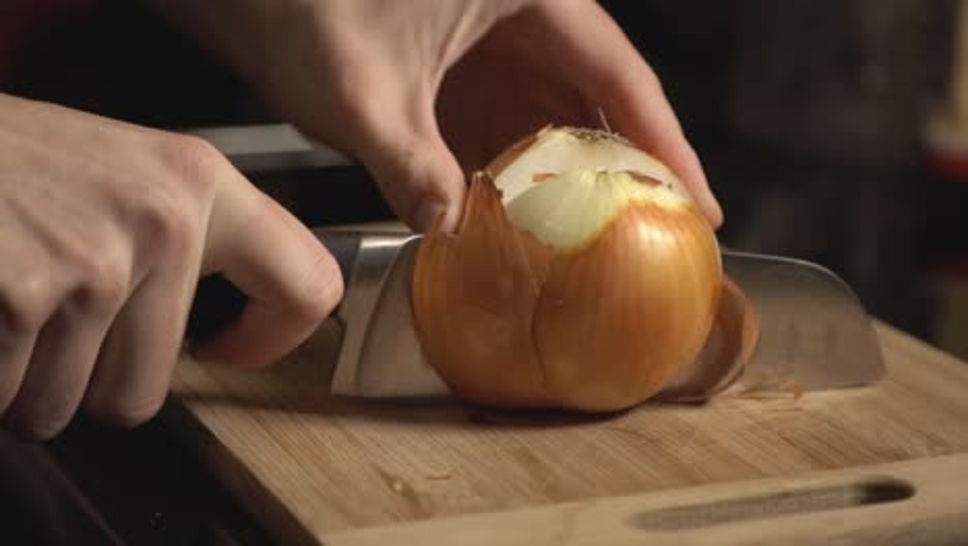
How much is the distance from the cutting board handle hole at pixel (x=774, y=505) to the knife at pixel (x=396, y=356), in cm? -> 13 cm
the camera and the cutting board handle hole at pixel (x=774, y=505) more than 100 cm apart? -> no
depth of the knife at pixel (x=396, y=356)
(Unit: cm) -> 79 cm
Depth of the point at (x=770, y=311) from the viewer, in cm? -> 82 cm
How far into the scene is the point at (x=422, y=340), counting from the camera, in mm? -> 785 mm
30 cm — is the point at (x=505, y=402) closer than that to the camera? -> no
